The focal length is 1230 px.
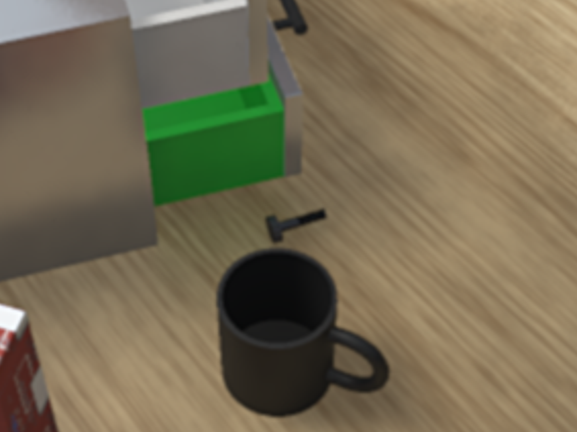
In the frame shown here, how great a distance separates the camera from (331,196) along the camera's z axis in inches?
33.61

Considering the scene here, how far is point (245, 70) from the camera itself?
75.6cm

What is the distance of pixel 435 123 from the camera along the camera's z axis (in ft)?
2.94

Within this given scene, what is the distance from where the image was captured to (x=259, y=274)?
2.437 feet

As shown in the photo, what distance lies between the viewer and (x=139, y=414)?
29.40 inches

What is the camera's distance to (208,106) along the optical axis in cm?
88.4
